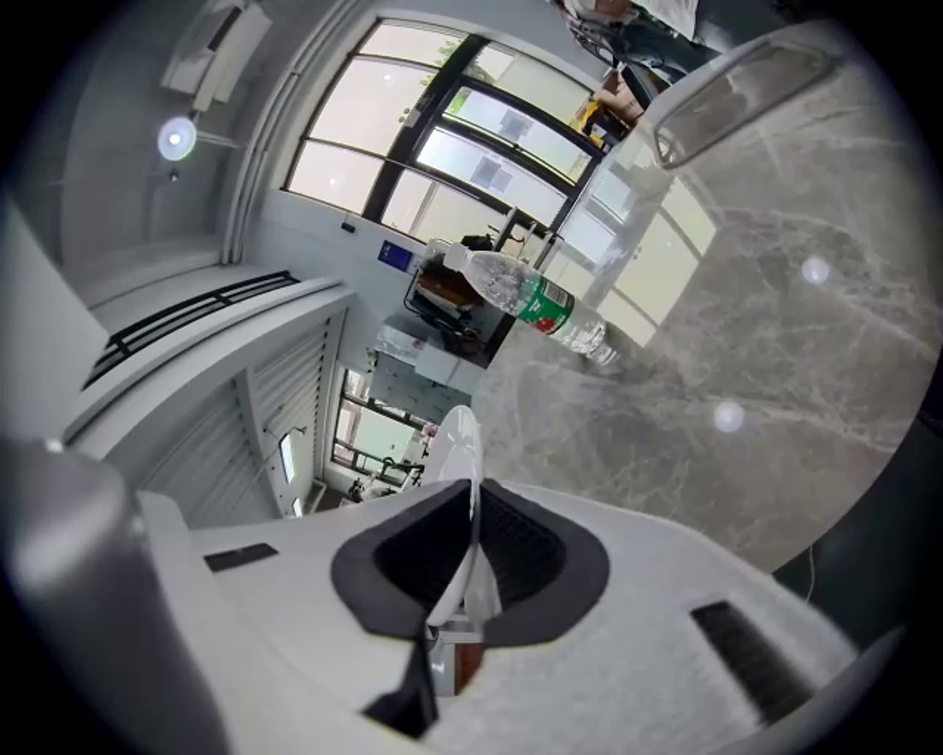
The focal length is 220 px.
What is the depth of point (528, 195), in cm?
266.6
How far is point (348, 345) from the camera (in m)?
3.548
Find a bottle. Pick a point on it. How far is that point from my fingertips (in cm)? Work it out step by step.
Where the fingertips would meet: pixel (459, 474), depth ~ 10.7 cm
Bottle: pixel (503, 279), depth ~ 24.4 cm
Ahead = object depth - fingertip depth = 24.4 - 10.7 = 13.7 cm
Right of the fingertips ~ 4.1 cm
Down from the fingertips ~ -15.8 cm
Straight-line distance = sqrt(ahead**2 + right**2 + down**2) = sqrt(13.7**2 + 4.1**2 + (-15.8)**2) = 21.3 cm
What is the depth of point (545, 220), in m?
2.828
